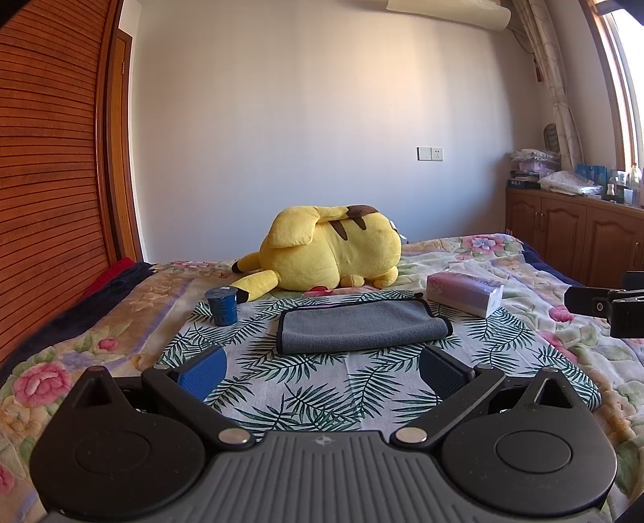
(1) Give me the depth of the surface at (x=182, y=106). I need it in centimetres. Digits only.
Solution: 148.4
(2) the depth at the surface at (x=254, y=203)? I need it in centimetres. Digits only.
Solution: 172.0
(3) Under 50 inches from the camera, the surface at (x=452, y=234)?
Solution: No
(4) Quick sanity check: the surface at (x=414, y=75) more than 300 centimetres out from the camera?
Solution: No
